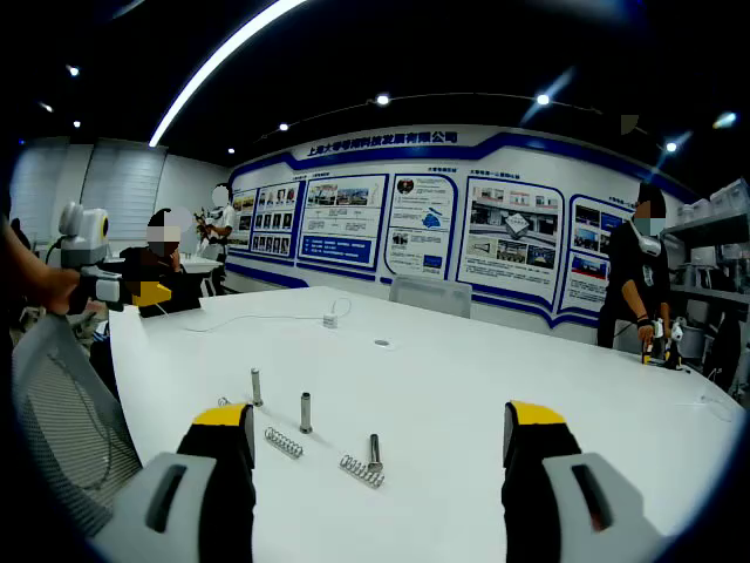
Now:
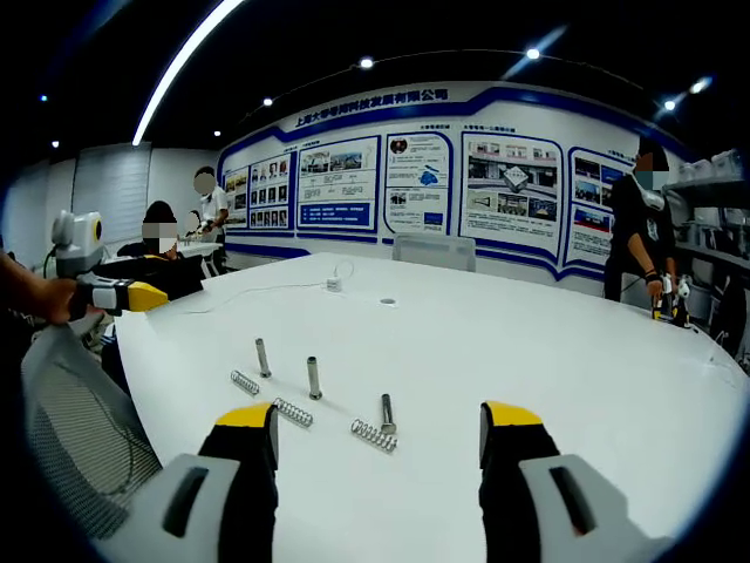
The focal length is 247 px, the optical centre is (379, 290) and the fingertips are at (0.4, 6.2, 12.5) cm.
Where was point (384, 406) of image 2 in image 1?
[373, 445]
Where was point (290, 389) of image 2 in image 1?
[281, 421]
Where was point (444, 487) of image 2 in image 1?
[429, 523]
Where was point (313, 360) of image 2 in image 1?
[307, 396]
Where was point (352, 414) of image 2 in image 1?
[341, 450]
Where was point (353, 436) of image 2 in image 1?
[341, 471]
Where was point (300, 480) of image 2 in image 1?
[288, 507]
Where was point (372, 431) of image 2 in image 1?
[360, 466]
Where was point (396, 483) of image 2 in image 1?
[382, 517]
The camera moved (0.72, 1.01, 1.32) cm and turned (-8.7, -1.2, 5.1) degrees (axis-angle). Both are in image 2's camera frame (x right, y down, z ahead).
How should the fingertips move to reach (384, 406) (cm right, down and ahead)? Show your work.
Same point in image 1: (373, 445)
Lens distortion: too large to triangulate
Depth by eye ≈ 26.1 cm
Right of the camera ≈ 0.6 cm
Down from the camera ≈ 13.3 cm
Offset = (right, down, depth) - fingertips = (0.6, 13.3, 26.1) - (0.4, 6.2, 12.5) = (0.2, 7.1, 13.6) cm
Is that point where the fingertips would close? no
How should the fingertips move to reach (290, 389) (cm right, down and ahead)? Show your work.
Same point in image 1: (281, 421)
Lens distortion: too large to triangulate
Depth by eye ≈ 29.6 cm
Right of the camera ≈ -12.0 cm
Down from the camera ≈ 13.3 cm
Offset = (right, down, depth) - fingertips = (-12.0, 13.3, 29.6) - (0.4, 6.2, 12.5) = (-12.4, 7.1, 17.1) cm
Is that point where the fingertips would close? no
